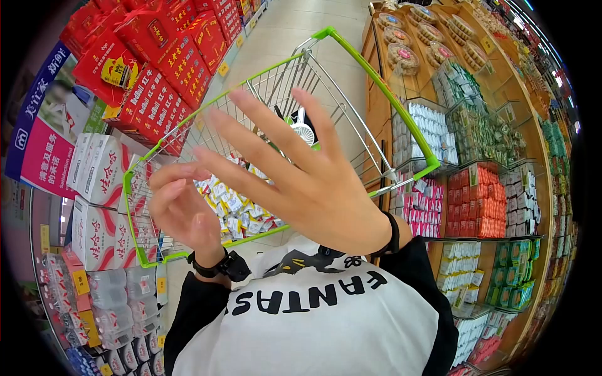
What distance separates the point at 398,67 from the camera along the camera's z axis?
778mm

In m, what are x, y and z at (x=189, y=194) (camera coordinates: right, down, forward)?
(-0.112, 0.017, 0.189)

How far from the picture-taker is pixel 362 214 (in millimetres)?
141

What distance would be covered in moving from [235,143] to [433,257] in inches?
34.83

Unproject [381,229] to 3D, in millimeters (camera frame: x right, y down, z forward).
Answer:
(79, 44, 152)

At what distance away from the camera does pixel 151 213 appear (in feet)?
0.401

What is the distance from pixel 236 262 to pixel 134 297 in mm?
1389

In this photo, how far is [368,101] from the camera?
4.514 feet

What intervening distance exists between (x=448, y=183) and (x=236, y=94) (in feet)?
3.020

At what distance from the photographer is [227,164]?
4.91 inches

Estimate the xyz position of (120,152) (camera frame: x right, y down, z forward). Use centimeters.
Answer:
(-95.2, -14.5, 74.4)

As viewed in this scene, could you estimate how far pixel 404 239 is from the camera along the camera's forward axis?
0.256 metres

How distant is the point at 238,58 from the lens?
6.208 feet

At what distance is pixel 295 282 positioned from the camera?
0.785 feet

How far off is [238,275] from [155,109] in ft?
3.870

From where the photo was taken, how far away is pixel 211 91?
4.842 ft

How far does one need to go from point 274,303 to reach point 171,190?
0.180m
